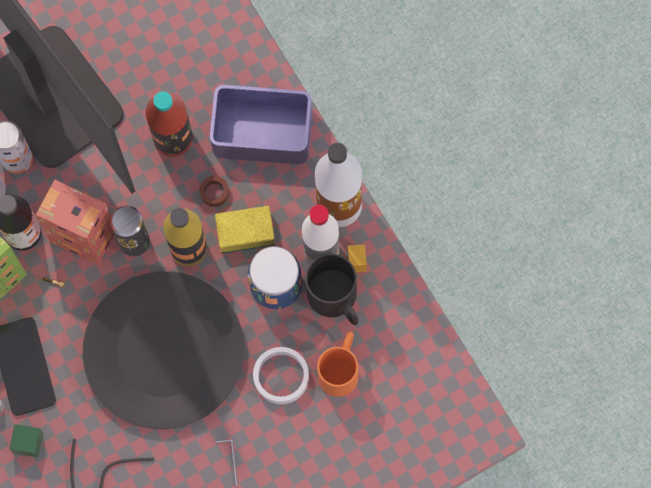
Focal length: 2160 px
Q: Estimate how far from the lens the bin at (261, 124) is. Answer in a sentence.
A: The camera is 12.1ft from the bin at (261, 124).
Q: distance from camera to the spot at pixel (630, 387)? Answer in a sentence.
A: The depth is 14.1ft.
Q: Quick one: the spot at pixel (470, 204) nearer the lens than the monitor at (44, 104)?
A: No.
Q: what depth is the spot at pixel (213, 298) at
Tell me briefly.
A: Estimated at 11.8ft.
